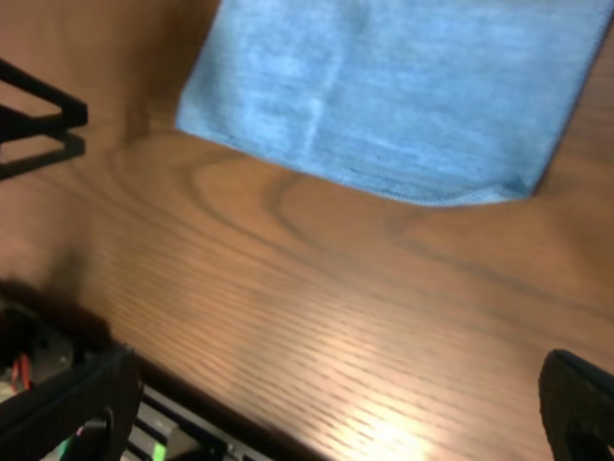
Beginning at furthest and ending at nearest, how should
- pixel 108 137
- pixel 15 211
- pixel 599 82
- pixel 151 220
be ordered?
1. pixel 15 211
2. pixel 108 137
3. pixel 151 220
4. pixel 599 82

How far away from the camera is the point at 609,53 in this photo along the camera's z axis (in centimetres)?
20.8

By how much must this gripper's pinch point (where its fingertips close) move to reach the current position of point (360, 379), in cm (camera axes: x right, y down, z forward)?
(2.7, 5.9, 16.5)

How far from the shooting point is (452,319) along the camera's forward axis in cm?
23.5

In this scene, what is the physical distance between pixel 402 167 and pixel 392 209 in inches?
1.07

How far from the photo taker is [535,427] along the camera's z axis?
20.7 centimetres

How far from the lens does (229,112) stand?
33.8 cm

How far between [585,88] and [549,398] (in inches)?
7.64

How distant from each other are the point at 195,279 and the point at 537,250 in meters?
0.251

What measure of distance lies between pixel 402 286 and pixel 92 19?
0.446m

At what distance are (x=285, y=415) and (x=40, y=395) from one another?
0.779 ft

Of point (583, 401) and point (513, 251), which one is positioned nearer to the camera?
point (583, 401)

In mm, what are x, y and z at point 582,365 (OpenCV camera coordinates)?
(56, 27, 80)

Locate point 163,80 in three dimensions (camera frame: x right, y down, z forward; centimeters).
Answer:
(-13.2, -13.9, 39.2)

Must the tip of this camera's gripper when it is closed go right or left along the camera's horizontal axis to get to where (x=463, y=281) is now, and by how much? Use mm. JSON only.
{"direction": "right", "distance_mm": 84}

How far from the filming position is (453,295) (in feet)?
0.774

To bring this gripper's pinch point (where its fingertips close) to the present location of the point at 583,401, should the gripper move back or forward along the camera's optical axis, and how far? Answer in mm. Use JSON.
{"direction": "back", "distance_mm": 20}

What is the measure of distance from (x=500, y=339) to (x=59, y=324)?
1.348 ft

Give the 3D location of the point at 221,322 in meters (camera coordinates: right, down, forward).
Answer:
(-0.064, 0.070, 0.323)

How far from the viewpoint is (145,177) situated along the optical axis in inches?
15.31

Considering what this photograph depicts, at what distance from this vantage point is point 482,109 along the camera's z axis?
0.769 feet

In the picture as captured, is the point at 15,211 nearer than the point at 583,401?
No

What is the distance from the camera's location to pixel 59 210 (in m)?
0.454

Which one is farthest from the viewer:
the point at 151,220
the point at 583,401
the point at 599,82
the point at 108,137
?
the point at 108,137

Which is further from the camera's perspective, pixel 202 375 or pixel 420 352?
pixel 202 375

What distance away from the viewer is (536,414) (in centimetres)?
20.7

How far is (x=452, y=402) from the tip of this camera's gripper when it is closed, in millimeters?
167
